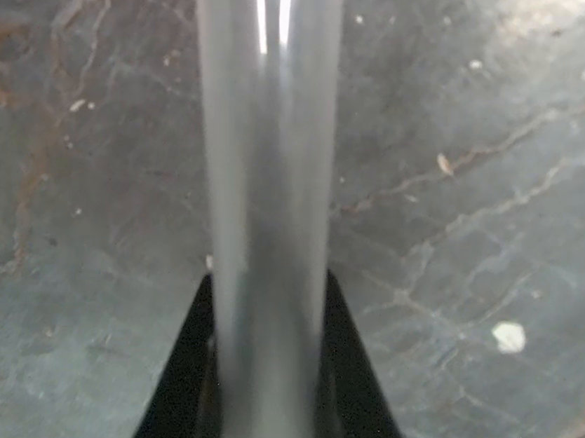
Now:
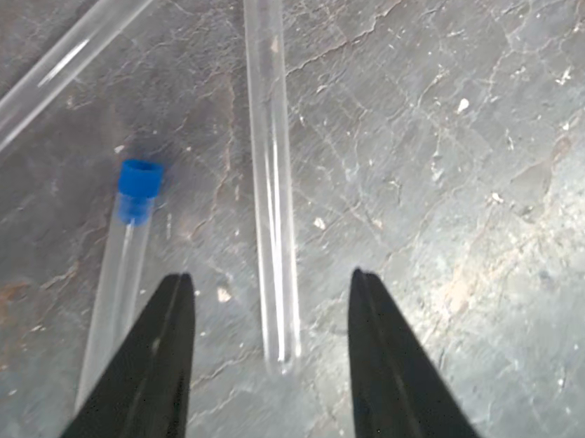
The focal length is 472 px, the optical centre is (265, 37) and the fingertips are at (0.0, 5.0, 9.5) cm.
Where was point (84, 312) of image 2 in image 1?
[170, 60]
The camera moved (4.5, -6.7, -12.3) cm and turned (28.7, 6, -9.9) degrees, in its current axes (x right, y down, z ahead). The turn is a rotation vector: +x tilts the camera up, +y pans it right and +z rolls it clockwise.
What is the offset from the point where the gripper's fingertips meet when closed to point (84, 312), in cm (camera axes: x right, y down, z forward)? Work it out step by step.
Match in image 1: (170, 60)
Lens distortion: small
Without the rotation = (170, 60) rotated by (-28.7, -6, 9.9) degrees = (70, 303)
Shift in x = 70 - 84 = -14 px
Pixels from centre = 70 - 265 = -195 px
Depth = (focal length · move right - pixels from centre · move ahead) / shift = (472 · 4.5 - (-195) · (-12.3)) / (-14) = (2124 - 2398.5) / (-14) = -274.5 / (-14) = 19.6 cm
Right of the camera ≈ -7.5 cm
Down from the camera ≈ 10.8 cm
Offset = (right, down, depth) - fingertips = (-7.5, 10.8, 19.6) - (0.0, 5.0, 9.5) = (-7.5, 5.8, 10.1) cm
Between the fingers? no
